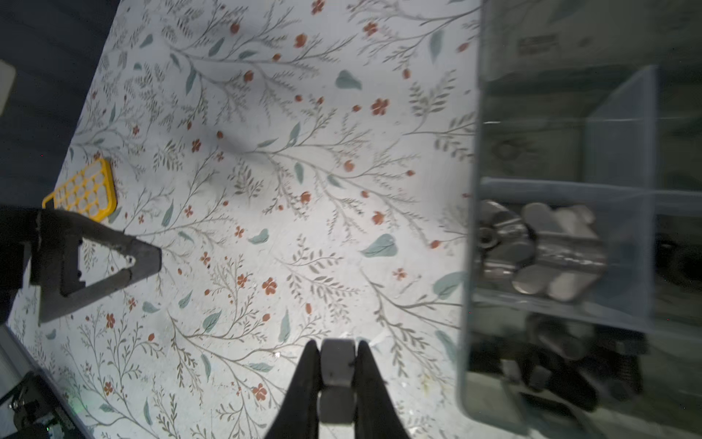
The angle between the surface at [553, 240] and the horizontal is 14 deg.
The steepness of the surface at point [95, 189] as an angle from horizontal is 4 deg.
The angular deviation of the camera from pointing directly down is 18 deg.
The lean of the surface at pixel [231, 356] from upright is 90 deg.
